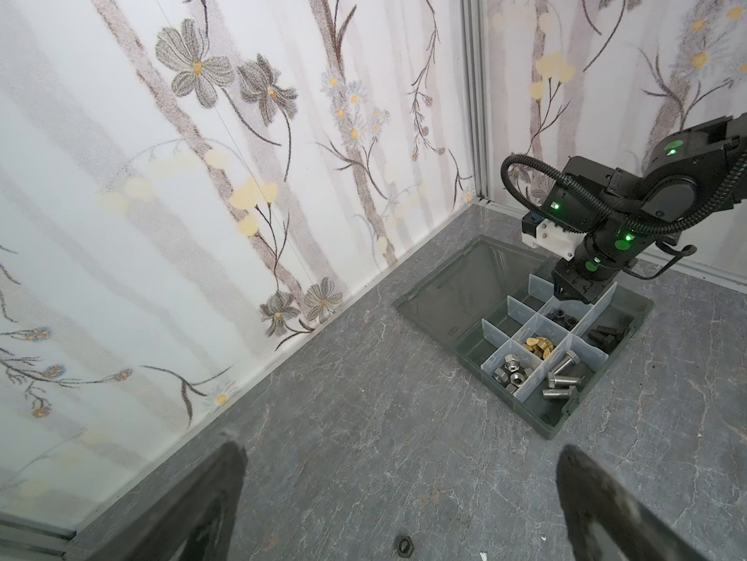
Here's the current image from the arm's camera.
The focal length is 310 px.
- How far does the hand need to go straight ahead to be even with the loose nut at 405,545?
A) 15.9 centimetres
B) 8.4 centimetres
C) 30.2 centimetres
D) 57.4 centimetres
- A
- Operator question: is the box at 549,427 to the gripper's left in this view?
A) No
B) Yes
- A
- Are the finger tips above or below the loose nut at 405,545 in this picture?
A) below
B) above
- B
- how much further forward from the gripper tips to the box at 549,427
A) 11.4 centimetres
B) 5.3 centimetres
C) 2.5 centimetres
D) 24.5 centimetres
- D
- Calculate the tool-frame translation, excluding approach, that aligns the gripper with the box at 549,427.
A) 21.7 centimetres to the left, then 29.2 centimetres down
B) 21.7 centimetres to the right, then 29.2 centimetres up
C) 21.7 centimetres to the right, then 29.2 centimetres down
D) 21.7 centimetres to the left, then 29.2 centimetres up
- C
